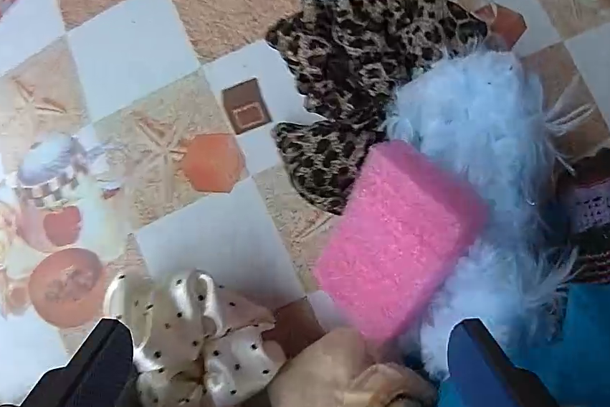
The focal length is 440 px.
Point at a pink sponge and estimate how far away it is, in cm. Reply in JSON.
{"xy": [397, 237], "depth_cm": 14.9}
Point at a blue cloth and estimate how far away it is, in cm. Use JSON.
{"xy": [605, 363], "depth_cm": 9.8}
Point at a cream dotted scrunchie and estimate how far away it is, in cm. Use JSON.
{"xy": [203, 363], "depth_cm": 16.9}
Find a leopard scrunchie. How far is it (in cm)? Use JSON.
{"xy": [358, 62], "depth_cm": 17.2}
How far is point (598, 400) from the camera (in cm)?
9.4
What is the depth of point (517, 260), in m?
0.142
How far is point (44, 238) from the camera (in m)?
0.215
